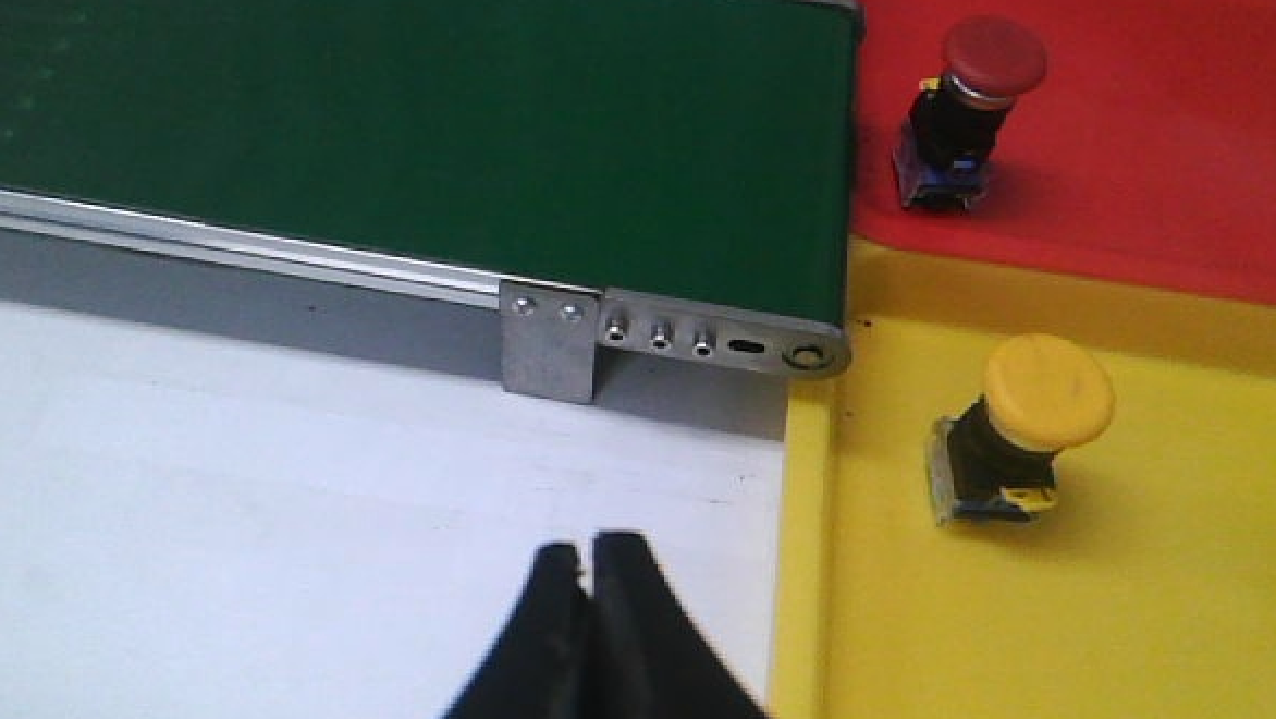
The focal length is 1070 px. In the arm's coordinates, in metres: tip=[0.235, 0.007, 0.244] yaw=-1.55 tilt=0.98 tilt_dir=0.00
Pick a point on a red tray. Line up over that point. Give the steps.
Red tray: pixel (1137, 164)
Going straight down, the gripper lands: below the image
Error right in the image ~ 0.244 m
Error up in the image ~ 0.287 m
Image right, in the arm's axes = (cos(yaw), sin(yaw)) = (cos(-1.55), sin(-1.55)) = (0.021, -1.000)
Image up, in the arm's axes = (-sin(yaw), cos(yaw)) = (1.000, 0.021)
Move = error right * image right + error up * image up = 0.244 * (0.021, -1.000) + 0.287 * (1.000, 0.021) = (0.292, -0.238) m
New position = tip + move = (0.235, 0.007) + (0.292, -0.238) = (0.527, -0.231) m
Length of the move = sqrt(0.292**2 + (-0.238)**2) = 0.377 m
Already lined up (within 0.02 m)? 0.377 >= 0.02, so no
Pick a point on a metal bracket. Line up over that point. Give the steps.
Metal bracket: pixel (547, 321)
Going straight down, the gripper lands: below the image
Error right in the image ~ -0.011 m
Error up in the image ~ 0.166 m
Image right, in the arm's axes = (cos(yaw), sin(yaw)) = (cos(-1.55), sin(-1.55)) = (0.021, -1.000)
Image up, in the arm's axes = (-sin(yaw), cos(yaw)) = (1.000, 0.021)
Move = error right * image right + error up * image up = -0.011 * (0.021, -1.000) + 0.166 * (1.000, 0.021) = (0.166, 0.014) m
New position = tip + move = (0.235, 0.007) + (0.166, 0.014) = (0.401, 0.021) m
Length of the move = sqrt(0.166**2 + 0.014**2) = 0.167 m
Already lined up (within 0.02 m)? 0.167 >= 0.02, so no
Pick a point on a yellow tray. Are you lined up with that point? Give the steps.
Yellow tray: pixel (1050, 693)
Going straight down, the gripper lands: below the image
Error right in the image ~ 0.149 m
Error up in the image ~ 0.062 m
Image right, in the arm's axes = (cos(yaw), sin(yaw)) = (cos(-1.55), sin(-1.55)) = (0.021, -1.000)
Image up, in the arm's axes = (-sin(yaw), cos(yaw)) = (1.000, 0.021)
Move = error right * image right + error up * image up = 0.149 * (0.021, -1.000) + 0.062 * (1.000, 0.021) = (0.065, -0.148) m
New position = tip + move = (0.235, 0.007) + (0.065, -0.148) = (0.300, -0.141) m
Length of the move = sqrt(0.065**2 + (-0.148)**2) = 0.162 m
Lined up (within 0.02 m)? 0.162 >= 0.02, so no
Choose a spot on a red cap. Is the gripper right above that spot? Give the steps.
Red cap: pixel (996, 59)
Going straight down, the gripper lands: below the image
Error right in the image ~ 0.151 m
Error up in the image ~ 0.263 m
Image right, in the arm's axes = (cos(yaw), sin(yaw)) = (cos(-1.55), sin(-1.55)) = (0.021, -1.000)
Image up, in the arm's axes = (-sin(yaw), cos(yaw)) = (1.000, 0.021)
Move = error right * image right + error up * image up = 0.151 * (0.021, -1.000) + 0.263 * (1.000, 0.021) = (0.266, -0.145) m
New position = tip + move = (0.235, 0.007) + (0.266, -0.145) = (0.501, -0.138) m
Length of the move = sqrt(0.266**2 + (-0.145)**2) = 0.303 m
Lined up (within 0.02 m)? 0.303 >= 0.02, so no
